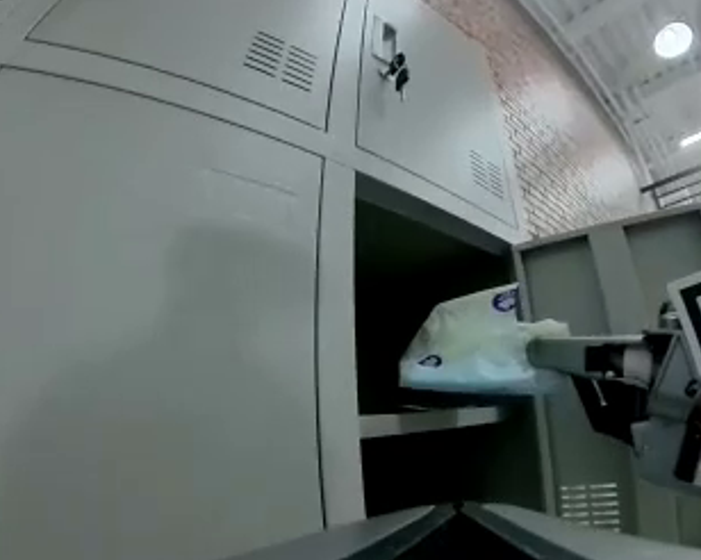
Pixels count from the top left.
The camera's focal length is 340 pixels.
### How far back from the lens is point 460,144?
About 44.3 centimeters.

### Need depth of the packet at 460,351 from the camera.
About 30.0 centimeters.

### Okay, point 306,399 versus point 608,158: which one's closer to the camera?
Point 306,399.

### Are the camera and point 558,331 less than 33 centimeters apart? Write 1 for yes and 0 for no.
1

